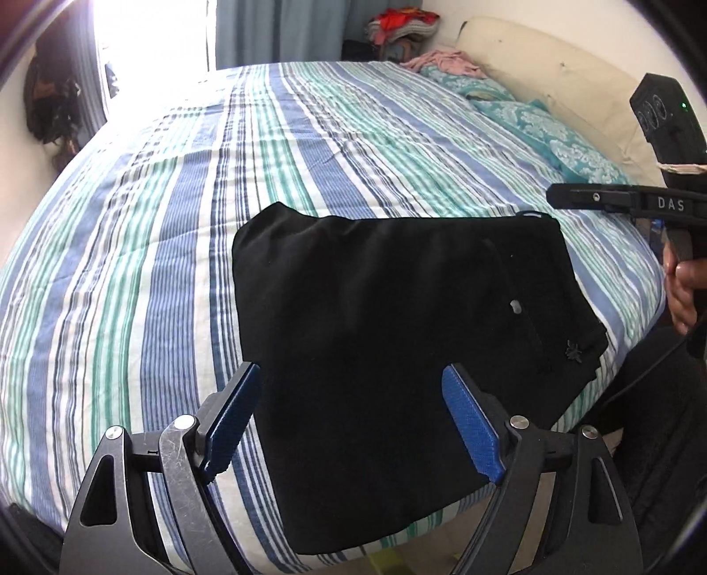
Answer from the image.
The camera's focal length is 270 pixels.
Input: How far from the camera would you say the point at column 178, row 298 is?
A: 33.9 cm
B: 20.5 cm
Output: B
Input: How far from the camera would you say the point at column 450, row 126 is?
A: 237.7 cm
B: 473.7 cm
C: 119.3 cm
D: 59.9 cm
Output: D
Input: How far from the camera would you say the point at column 304, row 269 is?
A: 13.7 cm
B: 19.5 cm
C: 6.8 cm
D: 9.6 cm
Output: B
Input: How far from the camera would you say the point at column 139, row 310 is?
A: 19.3 cm
B: 30.8 cm
Output: A
Input: How far from the camera would you say the point at column 423, row 70 is?
A: 49.7 cm
B: 108.4 cm
C: 10.5 cm
D: 22.8 cm
Output: B
Input: How far from the camera would you say the point at column 169, row 297 is?
A: 20.5 cm
B: 41.3 cm
Output: A
